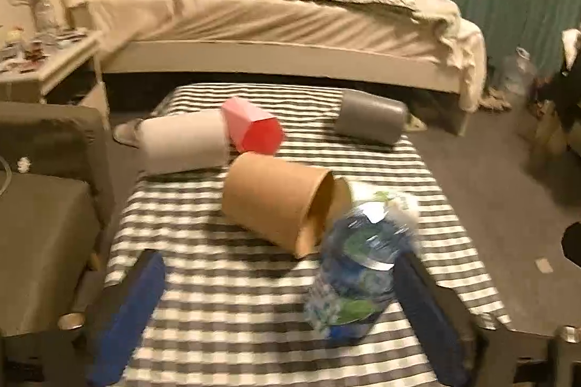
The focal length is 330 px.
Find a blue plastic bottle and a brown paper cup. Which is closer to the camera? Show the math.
Blue plastic bottle: pixel (351, 290), depth ≈ 19.9 cm
Brown paper cup: pixel (279, 199), depth ≈ 28.0 cm
Comparison: 19.9 < 28.0
Closer to the camera: blue plastic bottle
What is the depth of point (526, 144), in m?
1.665
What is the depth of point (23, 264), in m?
0.458
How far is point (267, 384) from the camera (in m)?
0.211
